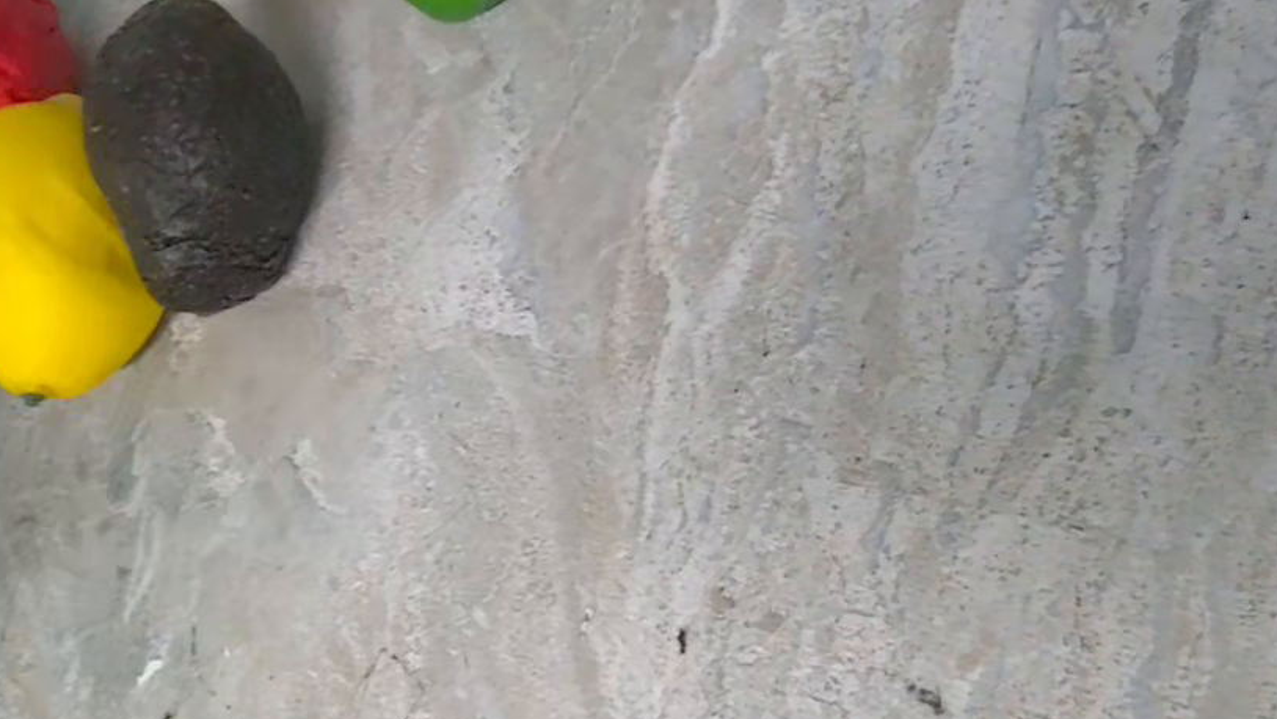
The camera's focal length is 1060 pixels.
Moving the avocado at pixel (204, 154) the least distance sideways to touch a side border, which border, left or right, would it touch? left
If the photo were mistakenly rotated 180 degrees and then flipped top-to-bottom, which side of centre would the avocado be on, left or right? right
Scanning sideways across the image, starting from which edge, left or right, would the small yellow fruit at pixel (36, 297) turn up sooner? left
